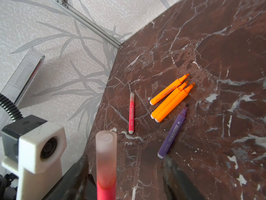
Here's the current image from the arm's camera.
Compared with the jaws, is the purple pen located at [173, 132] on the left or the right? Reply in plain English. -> I'd say right.
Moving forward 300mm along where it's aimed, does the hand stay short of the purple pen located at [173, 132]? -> no
